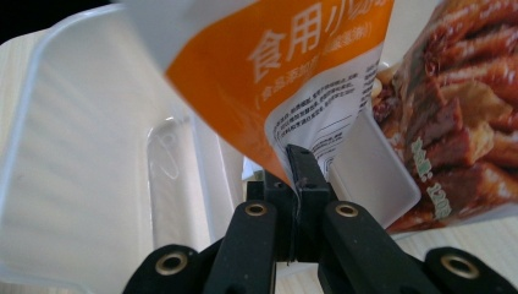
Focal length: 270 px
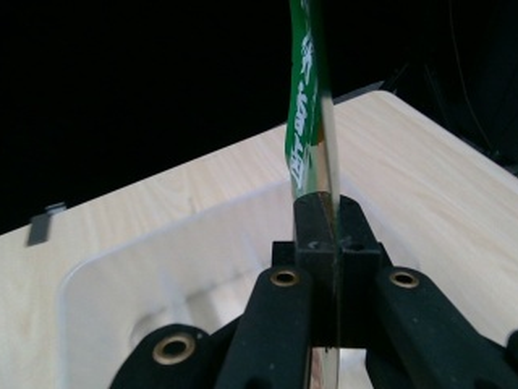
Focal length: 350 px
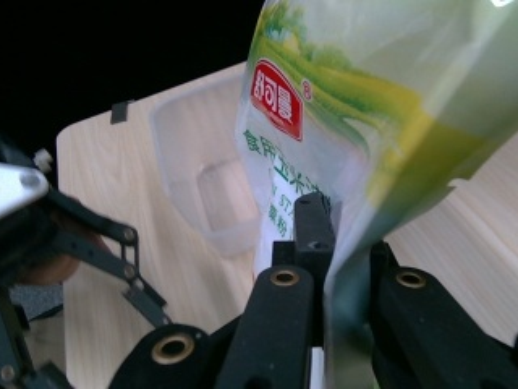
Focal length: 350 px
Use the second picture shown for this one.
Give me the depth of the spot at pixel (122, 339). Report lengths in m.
0.319
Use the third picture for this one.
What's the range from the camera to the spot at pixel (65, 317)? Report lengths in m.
0.320
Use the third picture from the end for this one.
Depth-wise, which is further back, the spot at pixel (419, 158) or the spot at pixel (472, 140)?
spot at pixel (419, 158)
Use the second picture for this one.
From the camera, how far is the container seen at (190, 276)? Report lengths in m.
0.330
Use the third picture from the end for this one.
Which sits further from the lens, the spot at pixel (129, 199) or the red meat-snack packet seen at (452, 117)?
spot at pixel (129, 199)
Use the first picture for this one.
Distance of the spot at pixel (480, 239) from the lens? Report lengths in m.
0.153
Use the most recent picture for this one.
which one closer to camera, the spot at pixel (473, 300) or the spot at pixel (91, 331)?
spot at pixel (473, 300)
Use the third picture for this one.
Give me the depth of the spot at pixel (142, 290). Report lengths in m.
0.214
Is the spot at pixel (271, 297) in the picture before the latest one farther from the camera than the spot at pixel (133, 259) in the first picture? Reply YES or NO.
NO
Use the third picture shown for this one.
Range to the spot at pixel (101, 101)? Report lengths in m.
0.878
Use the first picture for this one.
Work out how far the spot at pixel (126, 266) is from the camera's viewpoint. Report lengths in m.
0.149
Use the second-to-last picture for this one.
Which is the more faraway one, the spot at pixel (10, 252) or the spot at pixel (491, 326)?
spot at pixel (10, 252)
